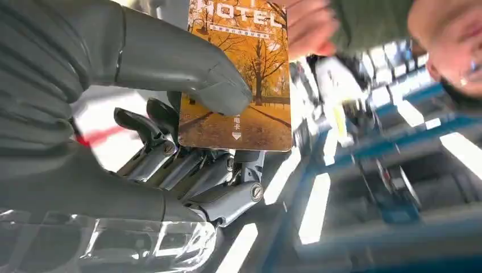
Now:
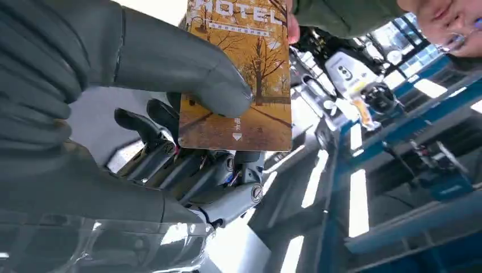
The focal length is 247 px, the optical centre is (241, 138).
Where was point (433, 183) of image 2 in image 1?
[386, 206]
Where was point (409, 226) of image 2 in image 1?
[355, 242]
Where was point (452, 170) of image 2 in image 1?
[406, 199]
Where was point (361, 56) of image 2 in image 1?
[352, 69]
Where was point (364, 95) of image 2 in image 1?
[345, 109]
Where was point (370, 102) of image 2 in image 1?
[349, 116]
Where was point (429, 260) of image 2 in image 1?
out of view
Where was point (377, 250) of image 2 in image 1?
[320, 257]
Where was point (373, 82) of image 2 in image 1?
[357, 98]
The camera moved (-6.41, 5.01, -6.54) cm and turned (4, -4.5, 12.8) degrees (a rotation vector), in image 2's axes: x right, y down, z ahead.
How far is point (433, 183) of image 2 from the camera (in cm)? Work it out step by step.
Match in image 1: (386, 206)
Lens distortion: small
With the camera's turn undone = (386, 206) rotated by (-4, 4.5, -12.8) degrees = (431, 190)
Shift in y = 190 - 183 = 7 px, too small to triangulate
Depth by eye ≈ 183.2 cm
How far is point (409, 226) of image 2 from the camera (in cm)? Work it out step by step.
Match in image 1: (355, 242)
Lens distortion: small
With the camera's turn undone = (355, 242) rotated by (-4, 4.5, -12.8) degrees = (407, 235)
Shift in y = 235 - 226 = 9 px, too small to triangulate
Depth by eye ≈ 211.4 cm
